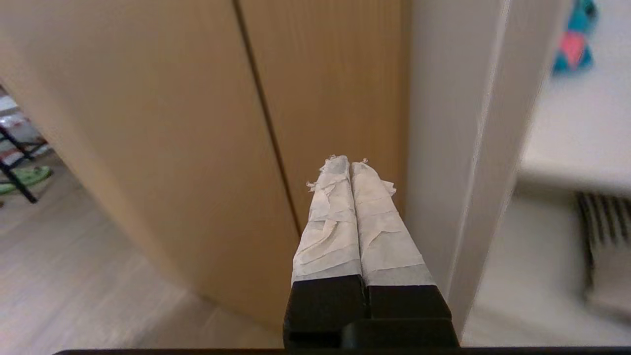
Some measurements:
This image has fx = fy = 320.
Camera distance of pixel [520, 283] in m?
0.828 m

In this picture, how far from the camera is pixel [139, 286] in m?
1.132 m

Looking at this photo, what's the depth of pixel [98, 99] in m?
0.572 m

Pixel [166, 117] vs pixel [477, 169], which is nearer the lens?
pixel [477, 169]

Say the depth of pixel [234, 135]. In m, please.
0.489 m

